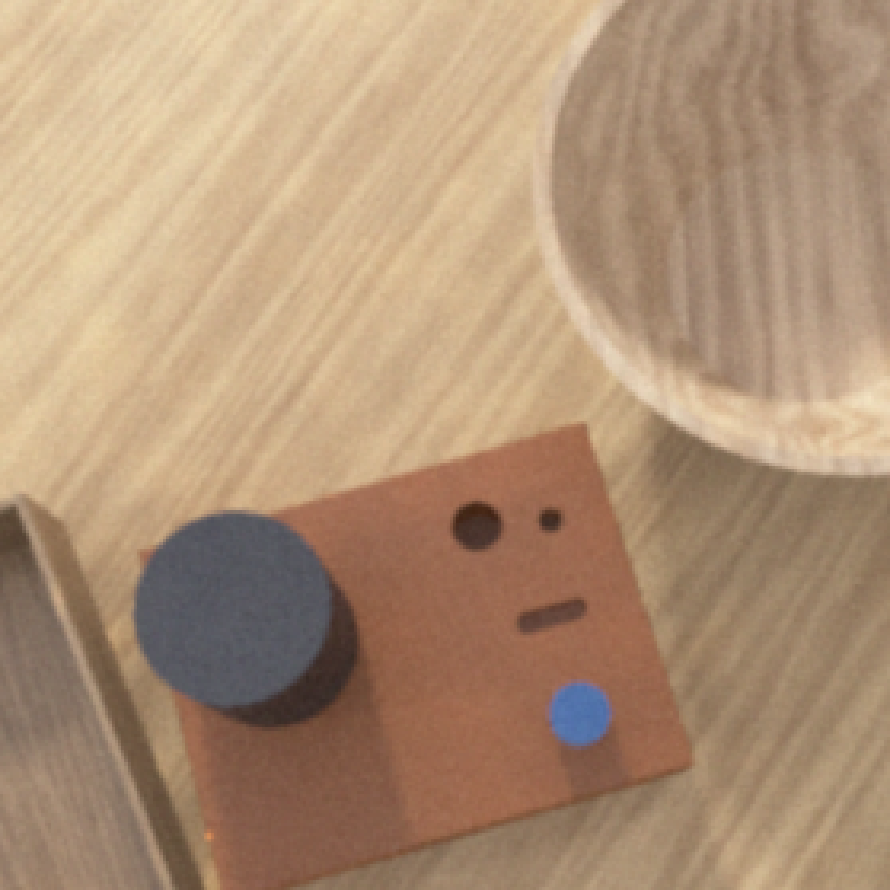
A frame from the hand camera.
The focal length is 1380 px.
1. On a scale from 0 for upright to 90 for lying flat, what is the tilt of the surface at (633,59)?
27°.
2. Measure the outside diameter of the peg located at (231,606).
42 millimeters.
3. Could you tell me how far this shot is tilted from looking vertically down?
18°.
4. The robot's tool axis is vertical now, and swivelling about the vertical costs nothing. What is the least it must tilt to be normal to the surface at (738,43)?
58°.
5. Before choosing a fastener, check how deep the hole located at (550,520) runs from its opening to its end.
9 millimeters.
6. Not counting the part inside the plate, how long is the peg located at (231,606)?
47 millimeters.
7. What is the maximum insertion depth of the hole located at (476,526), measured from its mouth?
15 millimeters.
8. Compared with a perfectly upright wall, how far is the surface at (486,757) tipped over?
90°.
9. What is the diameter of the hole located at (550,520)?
6 millimeters.
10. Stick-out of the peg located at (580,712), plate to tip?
10 millimeters.
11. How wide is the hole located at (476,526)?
13 millimeters.
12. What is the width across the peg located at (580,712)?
14 millimeters.
